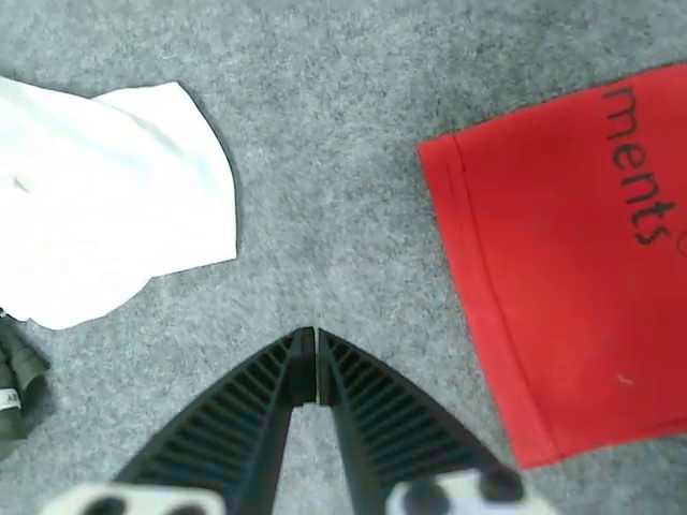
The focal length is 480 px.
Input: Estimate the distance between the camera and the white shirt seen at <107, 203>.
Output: 0.242 m
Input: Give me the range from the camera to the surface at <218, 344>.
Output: 0.251 m
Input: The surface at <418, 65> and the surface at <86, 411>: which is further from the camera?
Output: the surface at <86, 411>
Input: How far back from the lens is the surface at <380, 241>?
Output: 0.231 m
